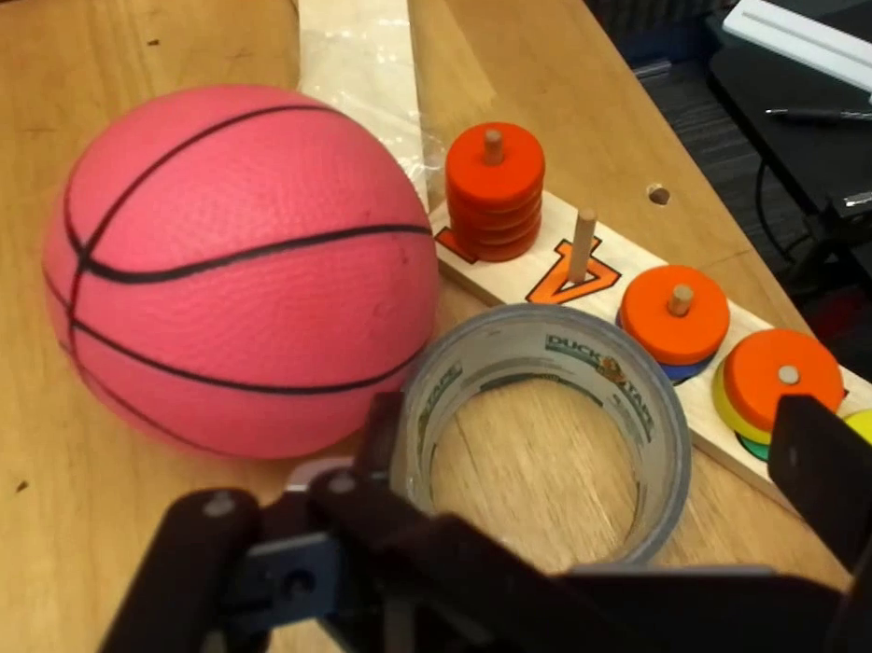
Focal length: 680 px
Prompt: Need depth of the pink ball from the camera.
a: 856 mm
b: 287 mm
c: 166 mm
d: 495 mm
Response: c

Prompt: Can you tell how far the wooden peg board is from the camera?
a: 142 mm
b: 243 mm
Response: b

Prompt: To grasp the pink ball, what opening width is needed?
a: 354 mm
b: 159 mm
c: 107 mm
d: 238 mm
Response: c

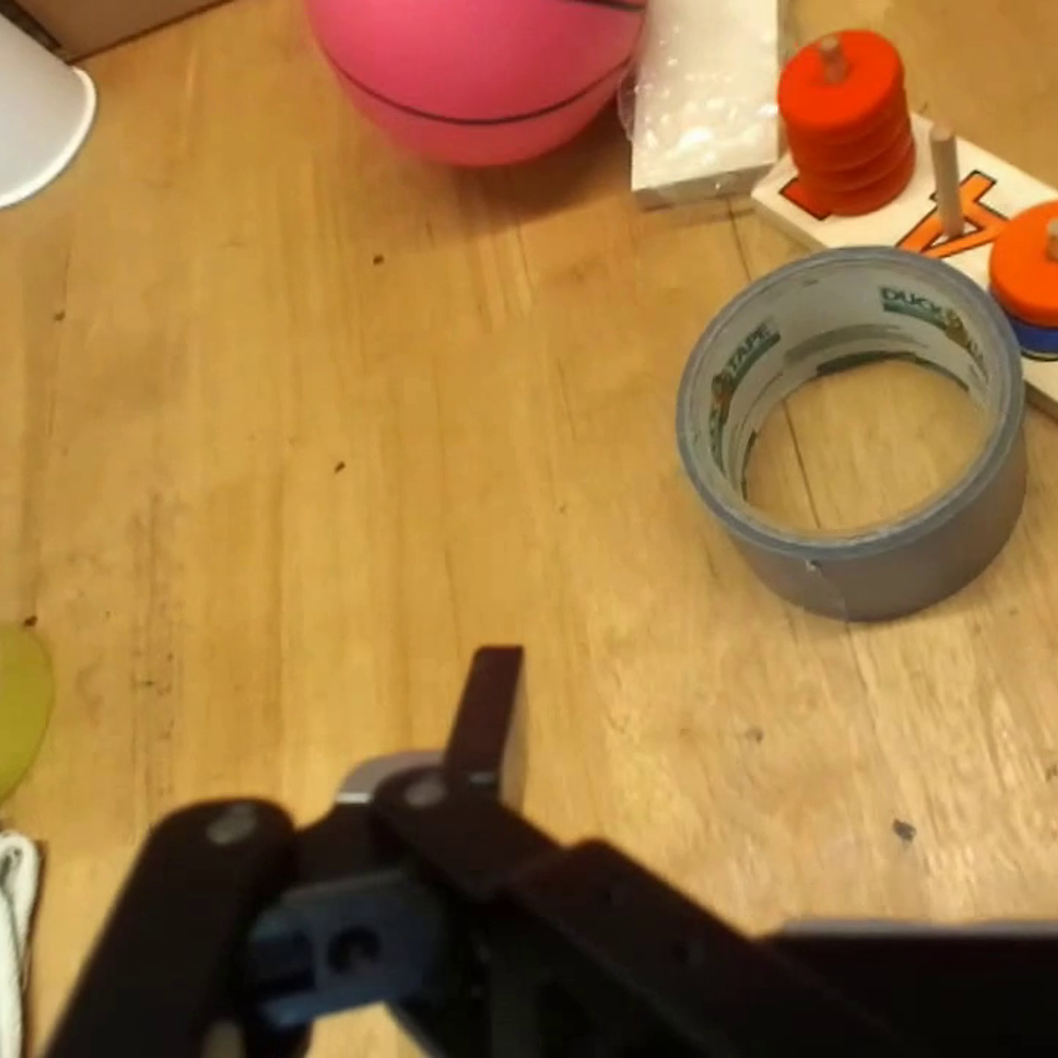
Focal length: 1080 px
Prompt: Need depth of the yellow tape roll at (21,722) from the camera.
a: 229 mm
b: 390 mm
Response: b

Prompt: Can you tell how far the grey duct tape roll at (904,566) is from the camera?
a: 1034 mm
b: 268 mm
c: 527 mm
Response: b

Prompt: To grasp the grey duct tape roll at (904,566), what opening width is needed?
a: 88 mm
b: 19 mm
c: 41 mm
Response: a

